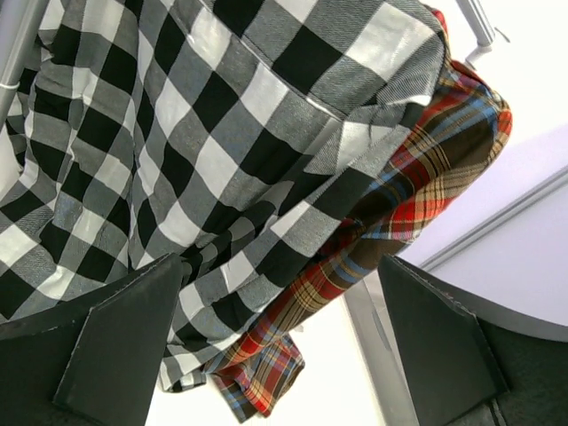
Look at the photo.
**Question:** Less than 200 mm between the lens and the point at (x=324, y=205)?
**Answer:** No

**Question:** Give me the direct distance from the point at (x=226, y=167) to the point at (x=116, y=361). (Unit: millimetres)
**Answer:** ~217 mm

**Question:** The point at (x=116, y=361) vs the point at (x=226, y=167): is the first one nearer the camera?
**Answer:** Yes

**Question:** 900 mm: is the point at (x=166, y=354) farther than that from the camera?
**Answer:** No

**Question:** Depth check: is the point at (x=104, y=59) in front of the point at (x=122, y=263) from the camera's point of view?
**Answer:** Yes

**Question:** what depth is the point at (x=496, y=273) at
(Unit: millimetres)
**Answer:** ~960 mm

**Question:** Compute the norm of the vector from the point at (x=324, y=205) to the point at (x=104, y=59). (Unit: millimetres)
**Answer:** ~318 mm

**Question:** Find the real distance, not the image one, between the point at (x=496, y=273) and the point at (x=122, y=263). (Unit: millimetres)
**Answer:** ~955 mm

